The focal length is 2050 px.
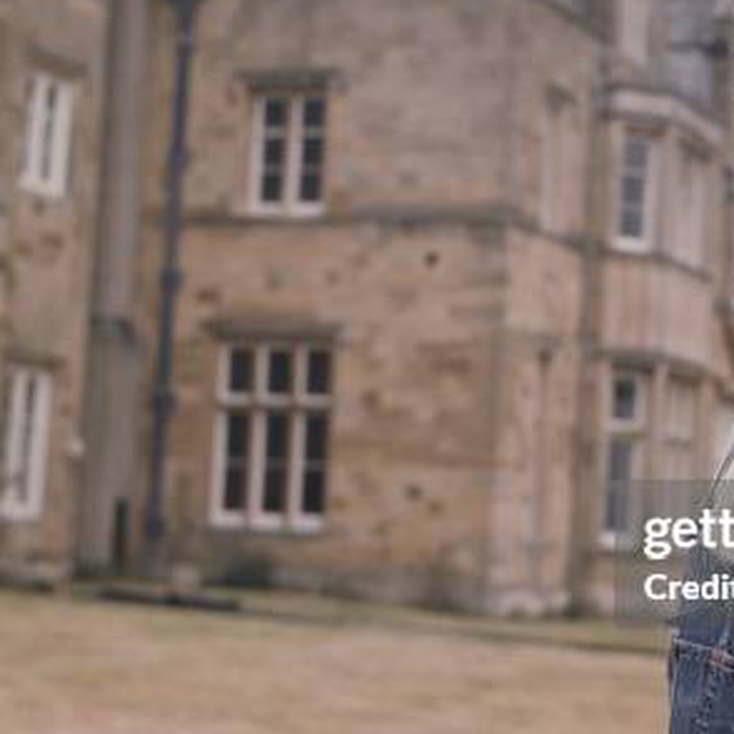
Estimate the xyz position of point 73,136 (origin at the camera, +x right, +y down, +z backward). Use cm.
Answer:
(-303, -239, -2130)

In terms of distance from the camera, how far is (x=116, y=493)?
22.3m

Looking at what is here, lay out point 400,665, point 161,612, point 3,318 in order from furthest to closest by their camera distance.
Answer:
1. point 3,318
2. point 161,612
3. point 400,665

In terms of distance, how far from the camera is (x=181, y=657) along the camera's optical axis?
1280 centimetres

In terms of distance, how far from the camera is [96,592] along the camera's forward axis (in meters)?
18.8

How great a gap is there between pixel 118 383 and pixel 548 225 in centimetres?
493

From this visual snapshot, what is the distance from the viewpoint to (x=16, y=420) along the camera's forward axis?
20461mm

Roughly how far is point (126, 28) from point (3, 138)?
3044mm

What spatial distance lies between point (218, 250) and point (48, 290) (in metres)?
2.26

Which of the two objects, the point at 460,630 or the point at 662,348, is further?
the point at 662,348

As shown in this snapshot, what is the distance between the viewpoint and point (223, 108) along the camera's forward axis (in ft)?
74.2

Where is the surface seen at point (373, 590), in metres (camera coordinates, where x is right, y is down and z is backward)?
(0.07, 2.32, -21.41)

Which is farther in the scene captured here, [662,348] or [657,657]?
[662,348]

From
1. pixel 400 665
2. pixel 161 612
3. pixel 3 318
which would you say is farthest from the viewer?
pixel 3 318

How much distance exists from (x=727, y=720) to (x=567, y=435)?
2101 centimetres

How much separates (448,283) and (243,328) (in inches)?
93.9

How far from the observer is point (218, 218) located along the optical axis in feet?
73.9

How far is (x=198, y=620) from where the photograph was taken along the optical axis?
15.9 metres

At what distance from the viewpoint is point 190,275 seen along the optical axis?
2252 centimetres

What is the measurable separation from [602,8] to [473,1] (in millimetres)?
2383

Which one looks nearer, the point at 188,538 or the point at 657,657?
the point at 657,657

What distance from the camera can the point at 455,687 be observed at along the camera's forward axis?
1218 cm

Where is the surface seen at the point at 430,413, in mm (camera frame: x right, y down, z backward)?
(665, 481, -21397)
